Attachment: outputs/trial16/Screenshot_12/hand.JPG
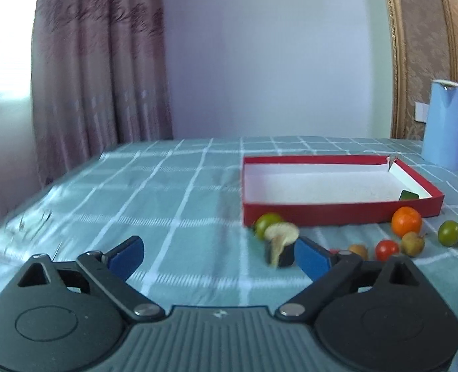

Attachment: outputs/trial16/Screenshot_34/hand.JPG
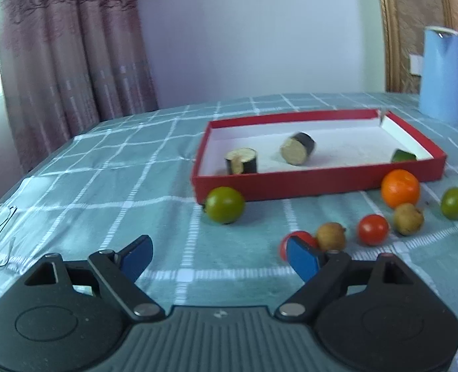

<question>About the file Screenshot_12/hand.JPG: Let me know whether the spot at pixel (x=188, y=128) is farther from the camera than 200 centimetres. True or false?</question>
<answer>False</answer>
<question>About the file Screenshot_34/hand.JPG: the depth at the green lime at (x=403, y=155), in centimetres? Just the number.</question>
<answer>24.0</answer>
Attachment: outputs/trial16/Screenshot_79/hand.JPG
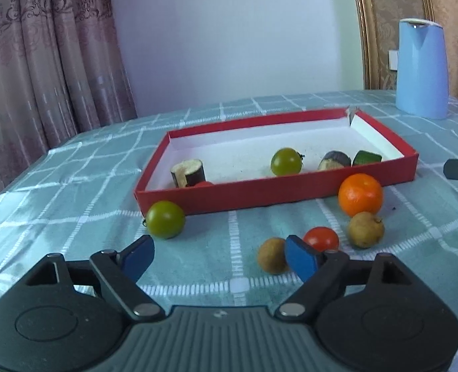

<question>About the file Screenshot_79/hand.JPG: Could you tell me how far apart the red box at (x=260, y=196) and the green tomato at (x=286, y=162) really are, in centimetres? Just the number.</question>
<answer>5.5</answer>
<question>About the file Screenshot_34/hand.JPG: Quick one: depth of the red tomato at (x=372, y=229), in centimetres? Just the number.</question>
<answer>17.3</answer>
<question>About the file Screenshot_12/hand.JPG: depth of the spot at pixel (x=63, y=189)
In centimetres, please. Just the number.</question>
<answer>42.7</answer>
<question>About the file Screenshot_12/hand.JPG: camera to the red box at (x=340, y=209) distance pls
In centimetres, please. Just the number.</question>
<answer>27.8</answer>
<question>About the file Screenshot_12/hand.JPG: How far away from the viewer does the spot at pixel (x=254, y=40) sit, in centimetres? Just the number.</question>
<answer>111.6</answer>
